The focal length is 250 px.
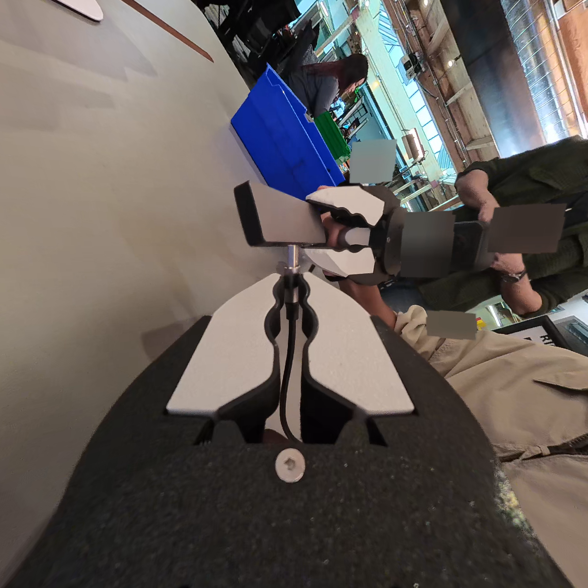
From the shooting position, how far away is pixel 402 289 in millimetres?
850

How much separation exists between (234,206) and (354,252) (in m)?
0.176

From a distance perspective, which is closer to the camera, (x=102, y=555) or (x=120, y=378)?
(x=102, y=555)

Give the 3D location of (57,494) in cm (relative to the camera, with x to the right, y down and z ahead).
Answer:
(-9.6, 8.2, 10.0)

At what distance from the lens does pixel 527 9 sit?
7.760 ft

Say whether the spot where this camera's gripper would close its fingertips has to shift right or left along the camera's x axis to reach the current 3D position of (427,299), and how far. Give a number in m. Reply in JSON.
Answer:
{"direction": "right", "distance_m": 0.450}

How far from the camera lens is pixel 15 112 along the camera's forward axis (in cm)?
15.0

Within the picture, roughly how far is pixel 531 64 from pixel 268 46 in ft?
9.762

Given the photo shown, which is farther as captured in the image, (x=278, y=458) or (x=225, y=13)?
(x=225, y=13)

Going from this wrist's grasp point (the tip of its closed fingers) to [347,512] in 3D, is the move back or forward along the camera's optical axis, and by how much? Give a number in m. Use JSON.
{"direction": "back", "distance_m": 0.100}

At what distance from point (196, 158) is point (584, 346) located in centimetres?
471.5

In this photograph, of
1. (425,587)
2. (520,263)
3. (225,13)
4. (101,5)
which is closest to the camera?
(425,587)

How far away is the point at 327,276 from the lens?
27.3 cm

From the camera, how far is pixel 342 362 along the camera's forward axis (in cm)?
7.6

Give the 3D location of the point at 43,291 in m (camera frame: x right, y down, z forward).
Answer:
(-0.127, -0.001, 0.125)

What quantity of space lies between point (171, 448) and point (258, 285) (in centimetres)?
7.0

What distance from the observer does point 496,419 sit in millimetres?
306

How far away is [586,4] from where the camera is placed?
2.425 m

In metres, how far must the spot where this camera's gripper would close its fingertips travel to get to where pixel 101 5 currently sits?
0.393

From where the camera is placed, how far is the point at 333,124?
61.59 inches

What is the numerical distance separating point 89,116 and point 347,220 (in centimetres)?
23.6

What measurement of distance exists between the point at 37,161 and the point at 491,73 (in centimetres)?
464.8

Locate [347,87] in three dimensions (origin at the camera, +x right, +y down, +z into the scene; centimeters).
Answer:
(39.1, -149.9, 179.3)

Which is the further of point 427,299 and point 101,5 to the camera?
point 427,299

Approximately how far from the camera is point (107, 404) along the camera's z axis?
0.126 m

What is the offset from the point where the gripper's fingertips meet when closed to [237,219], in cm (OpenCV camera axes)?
(-7.0, -8.5, 16.7)

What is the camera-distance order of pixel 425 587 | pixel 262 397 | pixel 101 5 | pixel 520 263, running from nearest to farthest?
pixel 425 587, pixel 262 397, pixel 101 5, pixel 520 263
